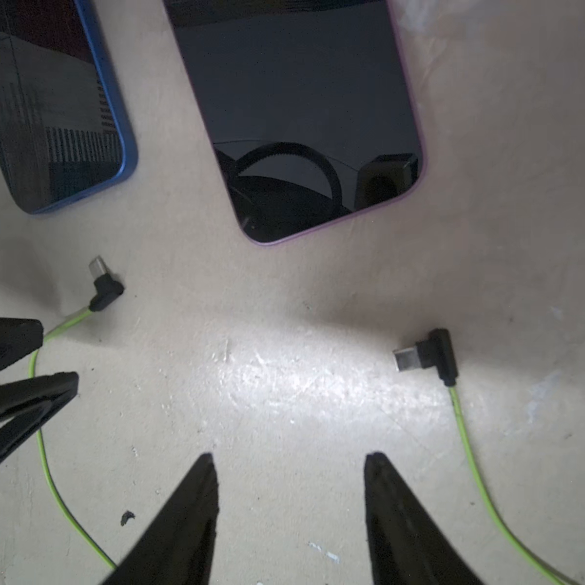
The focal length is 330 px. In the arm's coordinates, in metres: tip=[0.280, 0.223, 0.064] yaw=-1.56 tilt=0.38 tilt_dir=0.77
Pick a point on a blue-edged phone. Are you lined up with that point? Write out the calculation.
Blue-edged phone: pixel (29, 47)
Where the gripper would land: (325, 389)
Error right in the image ≈ -0.131 m
Error up in the image ≈ 0.136 m
Image right, in the arm's axes = (cos(yaw), sin(yaw)) = (cos(-1.56), sin(-1.56)) = (0.011, -1.000)
Image up, in the arm's axes = (-sin(yaw), cos(yaw)) = (1.000, 0.011)
Move = error right · image right + error up · image up = -0.131 · (0.011, -1.000) + 0.136 · (1.000, 0.011) = (0.135, 0.132) m
Target = tip + move = (0.280, 0.223) + (0.135, 0.132) = (0.415, 0.355) m
Length of the move = √(0.135² + 0.132²) = 0.189 m
Lined up (within 0.02 m)? 0.189 ≥ 0.02, so no
